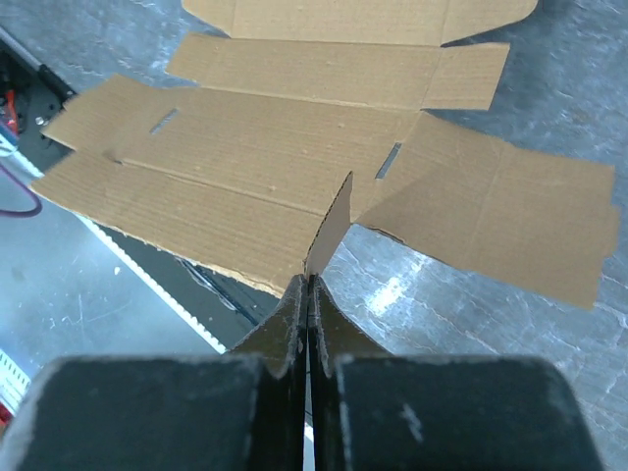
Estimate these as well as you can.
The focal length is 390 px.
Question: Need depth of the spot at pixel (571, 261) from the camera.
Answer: 21.3 cm.

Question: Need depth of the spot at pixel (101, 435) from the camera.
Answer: 3.0 cm.

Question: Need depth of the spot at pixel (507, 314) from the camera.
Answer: 30.2 cm.

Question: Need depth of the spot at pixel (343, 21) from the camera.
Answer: 27.9 cm.

